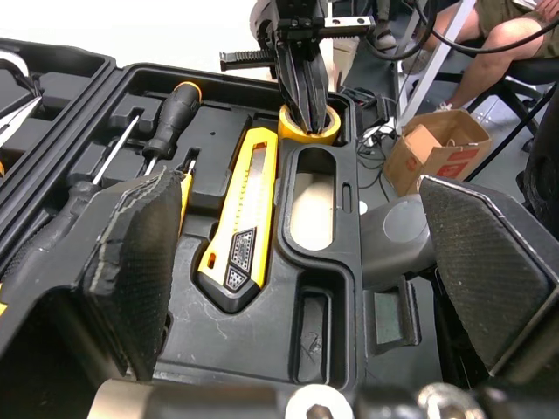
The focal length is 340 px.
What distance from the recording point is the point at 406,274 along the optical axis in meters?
0.384

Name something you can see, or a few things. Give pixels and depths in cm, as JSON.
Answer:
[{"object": "yellow tape roll", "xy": [297, 133], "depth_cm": 24.6}]

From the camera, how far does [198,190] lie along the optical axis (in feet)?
0.697

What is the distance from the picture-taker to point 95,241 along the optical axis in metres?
0.060

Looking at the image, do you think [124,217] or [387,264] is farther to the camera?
[387,264]

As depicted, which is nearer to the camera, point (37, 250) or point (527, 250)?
point (527, 250)

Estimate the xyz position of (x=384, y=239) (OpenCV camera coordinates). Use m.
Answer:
(0.121, 0.035, 0.393)

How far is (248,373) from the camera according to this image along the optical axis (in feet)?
0.501

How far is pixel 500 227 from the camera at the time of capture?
0.068 meters

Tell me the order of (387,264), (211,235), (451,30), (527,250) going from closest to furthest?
(527,250) → (211,235) → (387,264) → (451,30)

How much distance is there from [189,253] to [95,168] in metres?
0.087

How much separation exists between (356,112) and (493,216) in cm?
21.1

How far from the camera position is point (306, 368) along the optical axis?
0.168 m

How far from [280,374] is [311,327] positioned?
35 mm

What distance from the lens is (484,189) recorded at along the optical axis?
7.8 cm

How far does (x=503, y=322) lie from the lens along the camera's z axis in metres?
0.067

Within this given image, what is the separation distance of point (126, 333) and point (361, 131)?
0.769 ft

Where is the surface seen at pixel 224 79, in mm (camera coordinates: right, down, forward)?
(-45, -105, 280)
